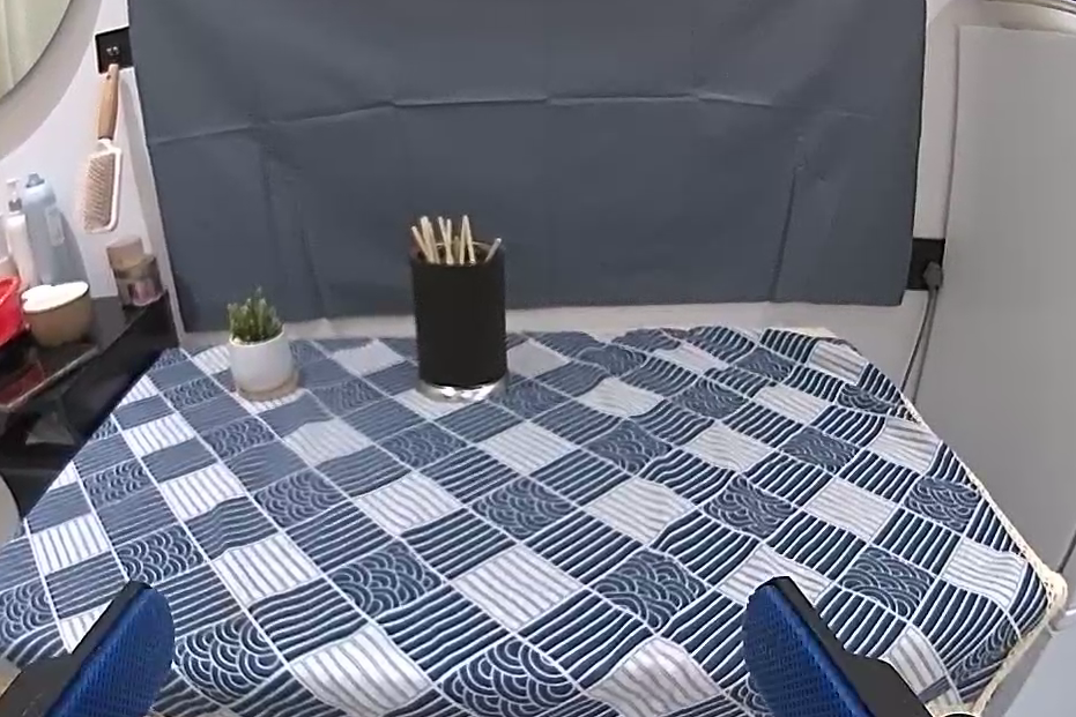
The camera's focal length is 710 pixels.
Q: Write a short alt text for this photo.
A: A gripper faces a table with a blue and white patterned cloth, holding a small potted plant and a black cylinder of thin sticks.
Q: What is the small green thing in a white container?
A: a small potted plant
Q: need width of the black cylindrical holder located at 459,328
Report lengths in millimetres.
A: Around 100 mm.
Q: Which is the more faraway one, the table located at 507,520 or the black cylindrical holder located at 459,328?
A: The black cylindrical holder.
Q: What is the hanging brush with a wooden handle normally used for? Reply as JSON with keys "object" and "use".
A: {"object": "hairbrush", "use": "brushing hair"}
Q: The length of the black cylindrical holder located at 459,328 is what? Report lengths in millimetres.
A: Around 149 mm.
